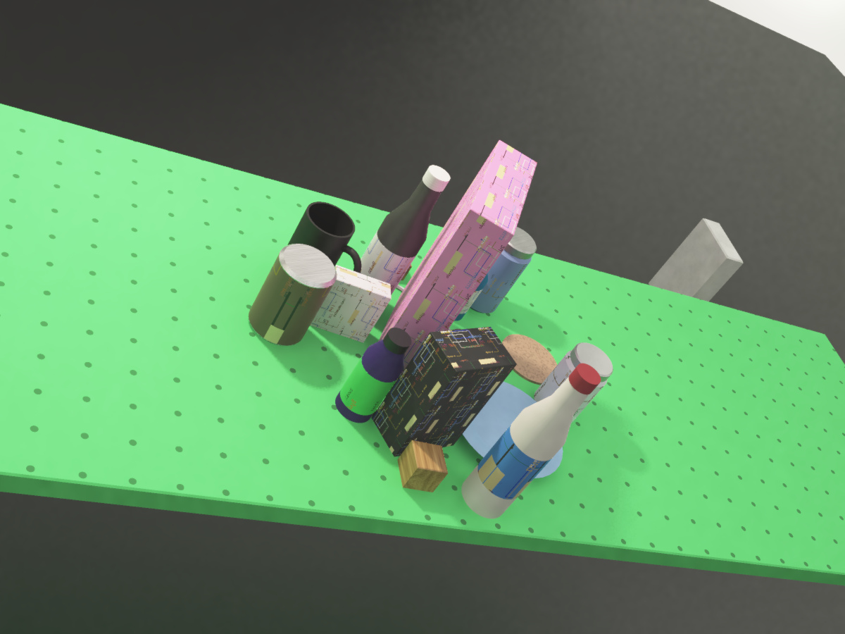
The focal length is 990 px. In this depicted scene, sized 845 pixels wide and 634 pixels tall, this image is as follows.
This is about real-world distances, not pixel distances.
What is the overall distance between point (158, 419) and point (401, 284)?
18.92 inches

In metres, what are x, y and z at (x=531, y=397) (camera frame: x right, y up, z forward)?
(0.153, -0.113, 1.378)

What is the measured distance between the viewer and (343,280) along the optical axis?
47.97 inches

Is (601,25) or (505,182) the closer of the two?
(505,182)

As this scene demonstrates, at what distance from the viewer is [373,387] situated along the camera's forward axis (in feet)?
3.739

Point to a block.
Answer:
[422, 466]

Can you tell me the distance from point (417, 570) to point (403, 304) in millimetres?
802

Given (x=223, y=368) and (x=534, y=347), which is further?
(x=534, y=347)

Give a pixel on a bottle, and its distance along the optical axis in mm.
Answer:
(403, 231), 1240 mm

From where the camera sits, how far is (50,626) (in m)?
1.460

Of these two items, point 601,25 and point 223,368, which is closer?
point 223,368

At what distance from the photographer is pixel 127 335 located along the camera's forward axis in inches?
43.44

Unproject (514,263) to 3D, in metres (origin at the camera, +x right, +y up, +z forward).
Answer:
(0.130, 0.075, 1.399)

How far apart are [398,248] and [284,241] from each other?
0.643 ft

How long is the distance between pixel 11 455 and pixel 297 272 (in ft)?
1.221

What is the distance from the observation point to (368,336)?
4.276ft

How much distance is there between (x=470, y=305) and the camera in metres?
1.409

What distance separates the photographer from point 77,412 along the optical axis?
3.274 ft

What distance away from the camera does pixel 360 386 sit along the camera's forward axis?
1.145 meters
